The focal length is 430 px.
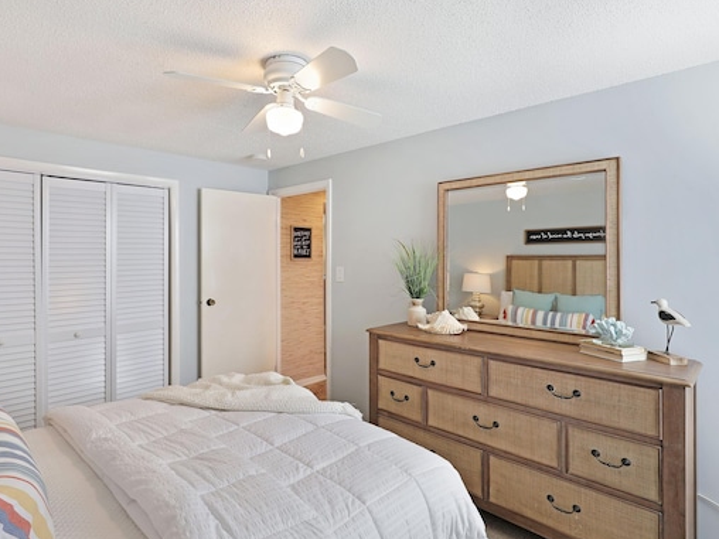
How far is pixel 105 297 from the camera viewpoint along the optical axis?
315cm

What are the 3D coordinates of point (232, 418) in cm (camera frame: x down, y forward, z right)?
(66, 190, -57)

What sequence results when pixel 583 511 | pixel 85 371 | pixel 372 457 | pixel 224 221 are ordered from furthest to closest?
pixel 224 221 > pixel 85 371 > pixel 583 511 > pixel 372 457

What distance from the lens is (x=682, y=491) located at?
5.82 feet

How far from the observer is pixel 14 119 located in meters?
2.56

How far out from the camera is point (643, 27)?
1.74 meters

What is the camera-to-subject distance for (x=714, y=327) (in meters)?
2.10

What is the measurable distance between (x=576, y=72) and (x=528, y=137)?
511 millimetres

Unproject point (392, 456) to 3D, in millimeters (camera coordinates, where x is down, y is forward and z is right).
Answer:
(685, 1613, 116)

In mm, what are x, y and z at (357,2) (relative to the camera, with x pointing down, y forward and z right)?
(-927, 1468, -11)

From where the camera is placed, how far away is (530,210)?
260 centimetres

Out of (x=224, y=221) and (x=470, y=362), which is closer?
(x=470, y=362)

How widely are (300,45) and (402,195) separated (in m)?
1.64

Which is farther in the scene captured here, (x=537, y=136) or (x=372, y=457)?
(x=537, y=136)

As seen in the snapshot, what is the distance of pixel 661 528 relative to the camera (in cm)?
183

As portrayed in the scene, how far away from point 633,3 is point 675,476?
1.76 meters

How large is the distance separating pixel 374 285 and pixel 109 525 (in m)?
2.47

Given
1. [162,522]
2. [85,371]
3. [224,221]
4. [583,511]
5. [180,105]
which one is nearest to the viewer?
[162,522]

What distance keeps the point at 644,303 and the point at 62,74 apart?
10.1ft

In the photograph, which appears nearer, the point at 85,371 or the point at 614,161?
the point at 614,161

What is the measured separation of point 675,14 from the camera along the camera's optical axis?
1.66 meters

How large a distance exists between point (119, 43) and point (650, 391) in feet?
8.43

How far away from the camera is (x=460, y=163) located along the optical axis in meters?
2.92
